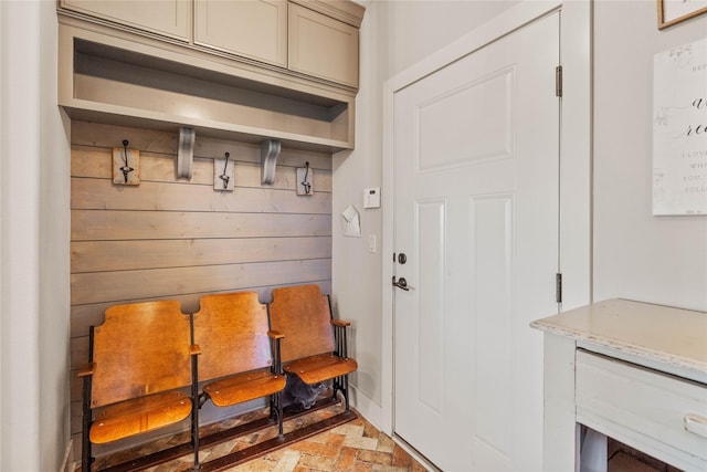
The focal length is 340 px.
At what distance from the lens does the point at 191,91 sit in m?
2.00

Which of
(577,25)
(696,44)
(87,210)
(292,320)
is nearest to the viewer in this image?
(696,44)

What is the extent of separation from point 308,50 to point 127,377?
2.09 metres

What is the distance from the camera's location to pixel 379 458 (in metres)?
1.85

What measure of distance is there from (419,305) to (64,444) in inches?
74.5

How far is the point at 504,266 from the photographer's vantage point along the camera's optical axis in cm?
143

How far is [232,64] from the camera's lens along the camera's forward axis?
186cm

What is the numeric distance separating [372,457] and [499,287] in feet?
3.93

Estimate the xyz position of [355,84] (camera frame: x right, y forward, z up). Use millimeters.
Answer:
(11, 2252, 1013)

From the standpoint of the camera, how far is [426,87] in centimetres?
177

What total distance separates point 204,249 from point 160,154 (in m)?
0.61

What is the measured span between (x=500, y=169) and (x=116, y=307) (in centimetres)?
200

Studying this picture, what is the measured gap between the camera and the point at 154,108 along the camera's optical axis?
1.90 meters

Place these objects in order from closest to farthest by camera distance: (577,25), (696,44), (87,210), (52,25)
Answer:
1. (696,44)
2. (577,25)
3. (52,25)
4. (87,210)

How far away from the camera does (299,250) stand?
2451 millimetres

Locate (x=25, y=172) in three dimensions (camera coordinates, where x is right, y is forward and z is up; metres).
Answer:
(-1.12, 1.15, 0.22)

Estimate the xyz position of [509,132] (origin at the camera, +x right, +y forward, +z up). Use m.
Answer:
(0.65, 1.40, 0.43)

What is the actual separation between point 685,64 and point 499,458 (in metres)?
1.53

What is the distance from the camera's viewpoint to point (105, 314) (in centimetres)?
175

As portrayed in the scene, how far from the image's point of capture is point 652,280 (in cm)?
102

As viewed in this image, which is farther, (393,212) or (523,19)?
(393,212)

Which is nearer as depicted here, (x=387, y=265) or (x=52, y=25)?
(x=52, y=25)
